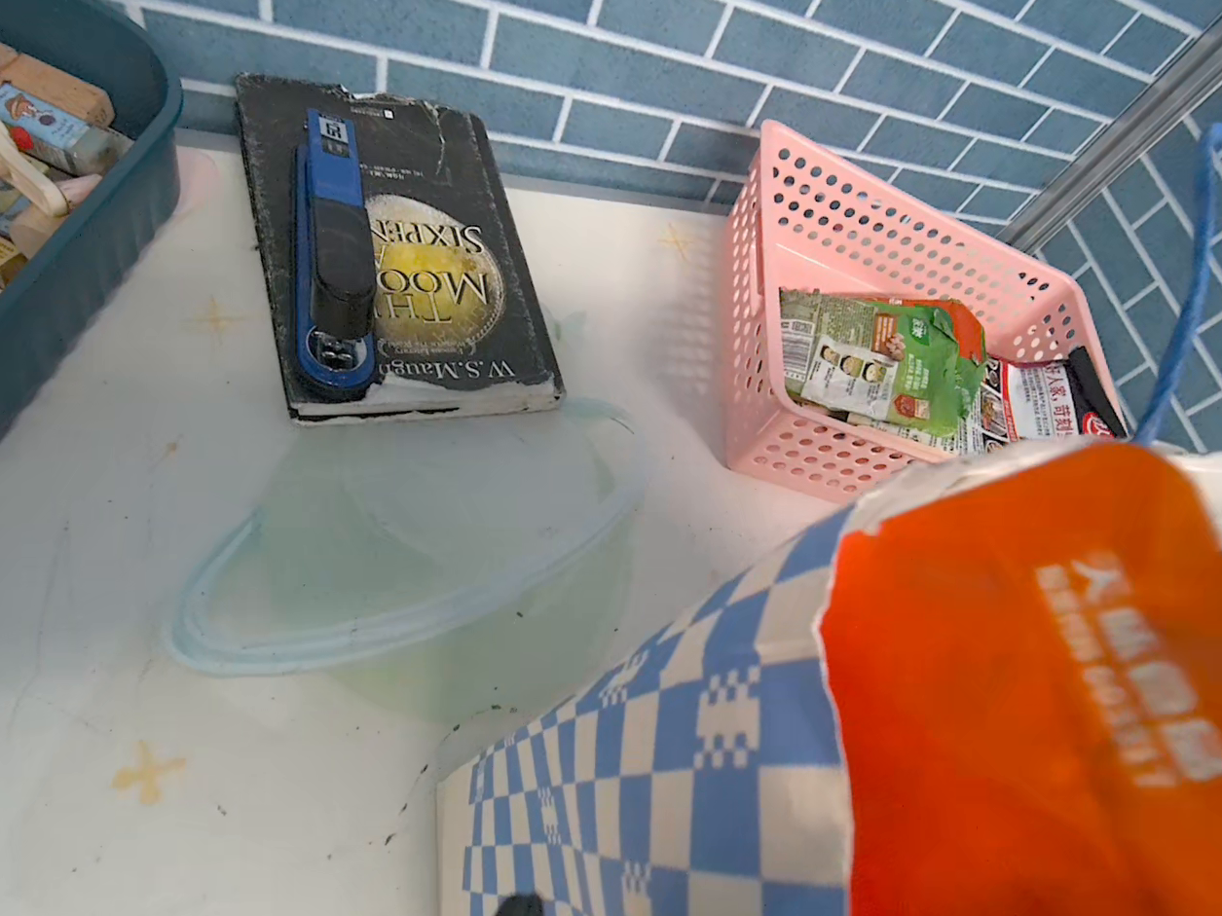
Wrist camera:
Operator: Moving the green packet horizontally to reach the black book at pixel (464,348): right or left?
Robot: left
Operator: Seen from the wrist camera, is moving the pink basket at pixel (828,231) toward the black book a move to the right or to the left?
Robot: left
Operator: Camera-relative depth: does the black book move closer or farther to get to the pink basket at pixel (828,231)?
Robot: farther
Operator: If the gripper fingers can only open to 30 centimeters, is the black book too wide to fit between them? Write 1 for yes and 0 for no.
Robot: 0
